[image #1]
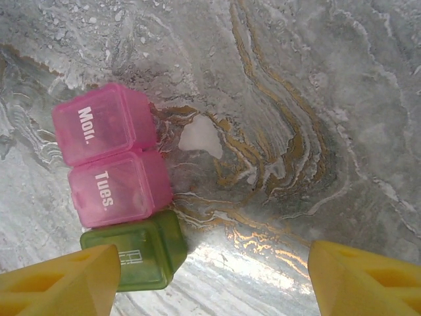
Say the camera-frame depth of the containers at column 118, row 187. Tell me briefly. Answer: Approximately 10.6 cm.
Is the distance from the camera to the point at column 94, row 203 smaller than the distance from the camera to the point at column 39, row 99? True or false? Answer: True.
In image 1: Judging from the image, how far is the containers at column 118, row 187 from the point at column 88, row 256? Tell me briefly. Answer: Roughly 3.2 cm in a straight line.
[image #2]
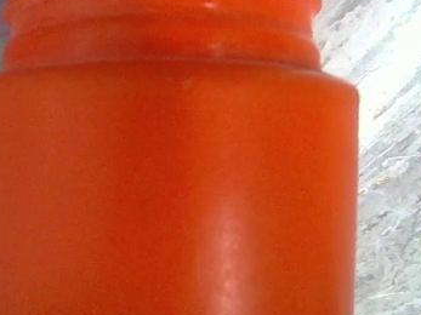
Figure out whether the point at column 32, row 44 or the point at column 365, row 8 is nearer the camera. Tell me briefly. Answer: The point at column 32, row 44, I think.
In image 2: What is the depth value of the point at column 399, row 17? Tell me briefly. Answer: Roughly 11.0 cm from the viewpoint.
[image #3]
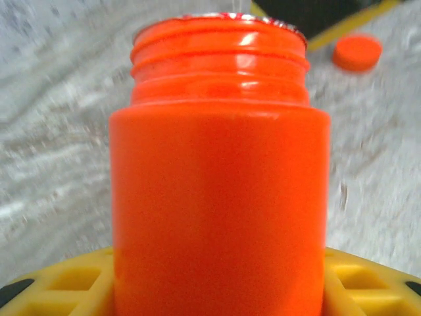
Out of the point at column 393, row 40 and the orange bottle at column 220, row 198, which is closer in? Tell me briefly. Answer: Closer: the orange bottle at column 220, row 198
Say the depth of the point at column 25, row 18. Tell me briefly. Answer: About 41.6 cm.
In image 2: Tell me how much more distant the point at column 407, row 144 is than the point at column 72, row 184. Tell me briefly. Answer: Approximately 7.5 cm.
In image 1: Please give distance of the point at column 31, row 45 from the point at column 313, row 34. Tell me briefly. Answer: 14.9 cm or so.
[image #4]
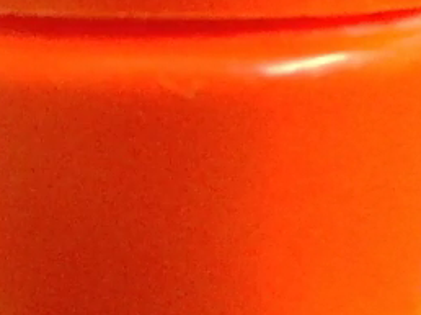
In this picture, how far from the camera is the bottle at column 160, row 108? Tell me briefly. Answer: 4.2 cm, roughly.
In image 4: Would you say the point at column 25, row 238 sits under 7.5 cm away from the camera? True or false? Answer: True.
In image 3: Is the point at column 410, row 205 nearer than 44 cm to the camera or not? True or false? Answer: True.
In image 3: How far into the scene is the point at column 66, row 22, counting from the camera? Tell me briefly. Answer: I'd estimate 44.9 cm.
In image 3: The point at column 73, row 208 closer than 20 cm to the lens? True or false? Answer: False.
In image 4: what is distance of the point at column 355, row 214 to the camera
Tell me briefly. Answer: Maybe 4.9 cm.
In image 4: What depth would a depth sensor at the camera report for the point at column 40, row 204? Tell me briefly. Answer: Looks like 4.4 cm.
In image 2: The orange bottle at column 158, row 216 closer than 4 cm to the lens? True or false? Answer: False.
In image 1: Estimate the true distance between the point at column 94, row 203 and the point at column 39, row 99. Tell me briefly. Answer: 8.0 cm
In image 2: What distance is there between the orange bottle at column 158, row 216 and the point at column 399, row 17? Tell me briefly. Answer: 8.4 cm or so.
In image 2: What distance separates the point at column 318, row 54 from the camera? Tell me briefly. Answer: About 6.8 cm from the camera.
